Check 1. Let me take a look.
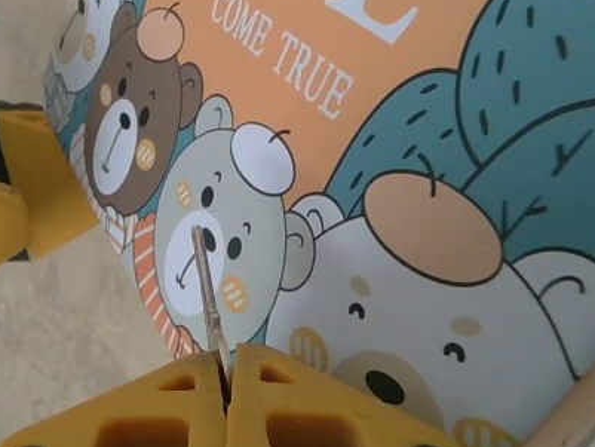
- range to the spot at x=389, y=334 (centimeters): 8
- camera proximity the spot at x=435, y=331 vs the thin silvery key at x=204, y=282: spot at x=435, y=331
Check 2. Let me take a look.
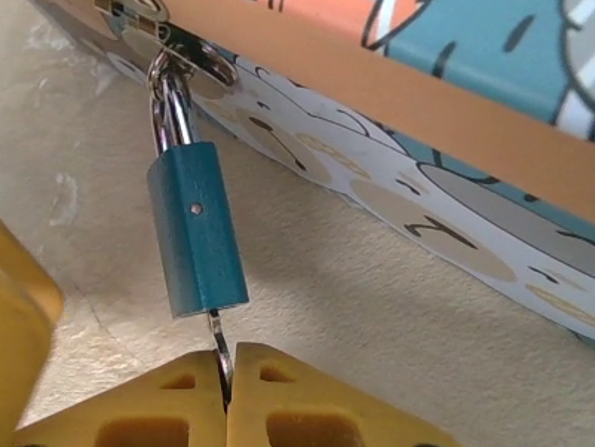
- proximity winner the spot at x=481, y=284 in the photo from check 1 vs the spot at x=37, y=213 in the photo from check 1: spot at x=481, y=284 in the photo from check 1
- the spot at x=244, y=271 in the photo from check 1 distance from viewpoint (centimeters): 11
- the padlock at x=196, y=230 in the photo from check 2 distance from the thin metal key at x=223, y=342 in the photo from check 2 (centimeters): 2
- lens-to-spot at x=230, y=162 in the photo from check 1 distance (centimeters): 11
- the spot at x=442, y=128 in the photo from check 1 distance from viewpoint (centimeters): 8
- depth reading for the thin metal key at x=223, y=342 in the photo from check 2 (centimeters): 9
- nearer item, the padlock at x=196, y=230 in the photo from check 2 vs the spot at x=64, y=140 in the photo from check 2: padlock at x=196, y=230 in the photo from check 2
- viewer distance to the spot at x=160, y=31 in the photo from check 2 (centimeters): 8
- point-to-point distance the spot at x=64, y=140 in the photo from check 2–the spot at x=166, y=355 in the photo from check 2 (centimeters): 7
